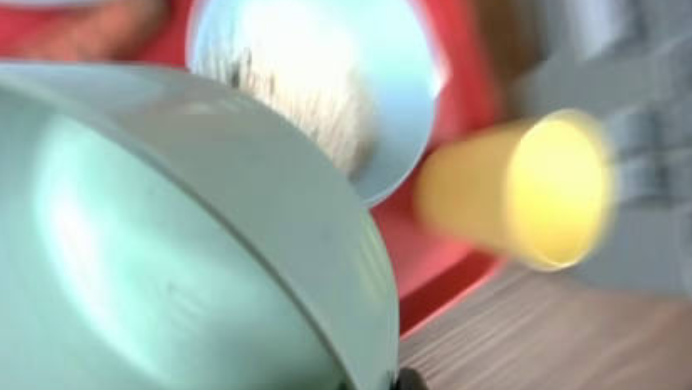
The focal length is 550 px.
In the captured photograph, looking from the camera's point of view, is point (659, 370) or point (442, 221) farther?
point (659, 370)

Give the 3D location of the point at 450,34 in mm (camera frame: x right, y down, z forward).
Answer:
(63, -95, 321)

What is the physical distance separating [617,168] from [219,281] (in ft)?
0.93

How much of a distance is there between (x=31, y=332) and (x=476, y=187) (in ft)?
0.65

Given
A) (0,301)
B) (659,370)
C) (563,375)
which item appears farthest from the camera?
(659,370)

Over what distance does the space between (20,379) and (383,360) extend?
3.68 inches

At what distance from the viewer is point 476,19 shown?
0.33m

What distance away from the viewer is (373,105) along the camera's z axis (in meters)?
0.28

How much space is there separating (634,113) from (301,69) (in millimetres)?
200

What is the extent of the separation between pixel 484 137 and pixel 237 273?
0.18 m

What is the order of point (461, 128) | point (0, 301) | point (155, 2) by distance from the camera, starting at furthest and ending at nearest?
point (461, 128) > point (155, 2) > point (0, 301)

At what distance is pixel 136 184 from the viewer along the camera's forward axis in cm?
13.3

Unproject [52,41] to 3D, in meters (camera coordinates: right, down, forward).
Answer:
(-0.117, -0.062, 0.228)

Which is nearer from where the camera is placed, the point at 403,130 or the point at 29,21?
the point at 29,21

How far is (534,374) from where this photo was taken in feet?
1.22

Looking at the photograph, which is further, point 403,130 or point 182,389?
point 403,130

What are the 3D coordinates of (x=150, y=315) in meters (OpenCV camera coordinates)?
(-0.050, 0.031, 0.144)

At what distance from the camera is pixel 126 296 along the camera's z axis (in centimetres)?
14.3

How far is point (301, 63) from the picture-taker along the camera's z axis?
0.858 feet

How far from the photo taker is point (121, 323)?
0.471 feet

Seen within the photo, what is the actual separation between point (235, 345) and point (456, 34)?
242 millimetres

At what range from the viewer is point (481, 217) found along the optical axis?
0.27 meters

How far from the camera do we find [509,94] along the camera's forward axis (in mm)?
350
